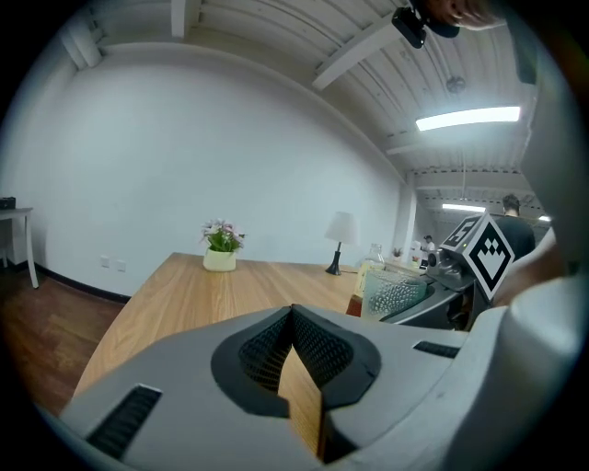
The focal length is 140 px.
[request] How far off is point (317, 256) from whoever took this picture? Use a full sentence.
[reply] The distance from the camera to point (317, 256) is 161.9cm.
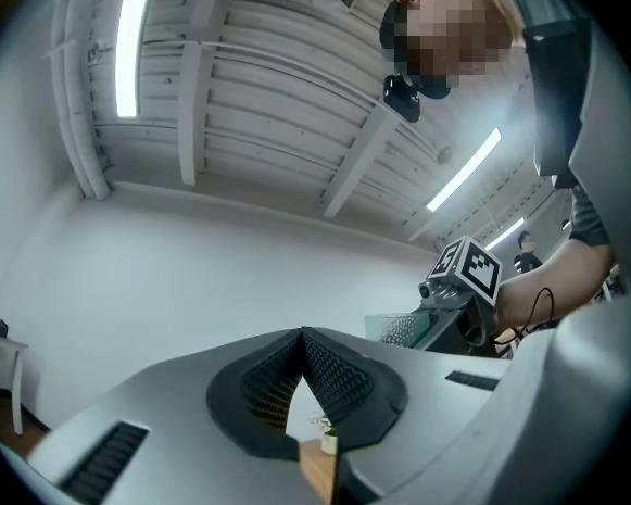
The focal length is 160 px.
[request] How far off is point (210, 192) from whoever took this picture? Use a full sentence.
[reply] The distance from the camera to point (210, 192) is 142.8cm.
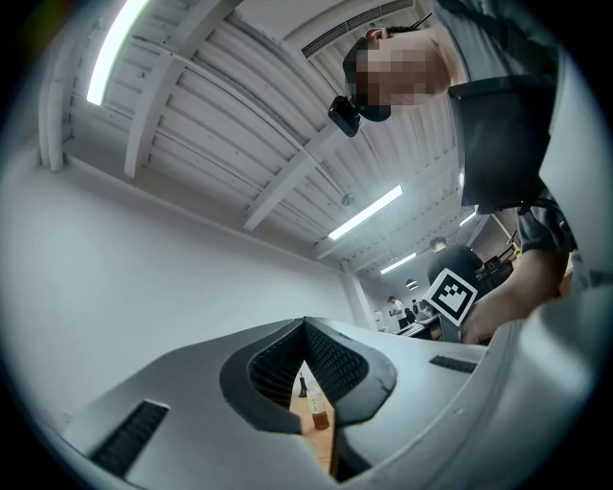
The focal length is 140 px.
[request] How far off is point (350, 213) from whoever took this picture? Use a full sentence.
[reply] The distance from the camera to point (350, 213) is 247.1cm.
